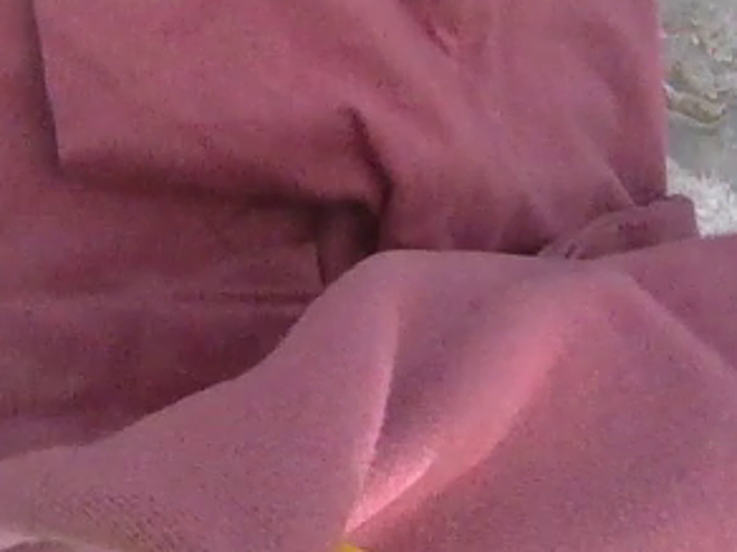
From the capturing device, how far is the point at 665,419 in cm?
14.4

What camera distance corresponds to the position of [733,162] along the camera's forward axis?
32.1 centimetres

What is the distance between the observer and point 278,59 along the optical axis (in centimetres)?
21.1

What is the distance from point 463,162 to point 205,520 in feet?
0.553

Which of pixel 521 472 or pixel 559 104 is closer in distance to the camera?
pixel 521 472

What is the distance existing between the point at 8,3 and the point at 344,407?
0.417 feet

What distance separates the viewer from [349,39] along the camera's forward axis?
0.219m

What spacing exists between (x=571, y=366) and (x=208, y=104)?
0.329 feet

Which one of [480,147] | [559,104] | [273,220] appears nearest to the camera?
[273,220]

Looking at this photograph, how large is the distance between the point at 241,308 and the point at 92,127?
0.158ft

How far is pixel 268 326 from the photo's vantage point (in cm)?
20.6

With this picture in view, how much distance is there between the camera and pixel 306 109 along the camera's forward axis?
0.705 ft

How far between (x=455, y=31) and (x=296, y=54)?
1.82 inches

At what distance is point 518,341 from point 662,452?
27 millimetres

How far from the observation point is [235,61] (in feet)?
0.677

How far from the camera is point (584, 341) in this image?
0.467 ft

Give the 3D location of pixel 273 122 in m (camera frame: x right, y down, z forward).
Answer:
(-0.021, -0.033, 0.212)

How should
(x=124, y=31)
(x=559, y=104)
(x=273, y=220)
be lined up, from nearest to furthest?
(x=124, y=31)
(x=273, y=220)
(x=559, y=104)

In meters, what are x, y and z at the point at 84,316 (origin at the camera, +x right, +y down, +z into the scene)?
(-0.056, 0.008, 0.190)

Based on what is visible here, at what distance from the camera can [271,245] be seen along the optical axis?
8.58 inches

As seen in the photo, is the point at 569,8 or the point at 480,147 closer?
the point at 480,147

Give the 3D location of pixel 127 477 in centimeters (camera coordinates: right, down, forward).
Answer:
(-2.1, 1.7, 8.4)

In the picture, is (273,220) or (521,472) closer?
(521,472)
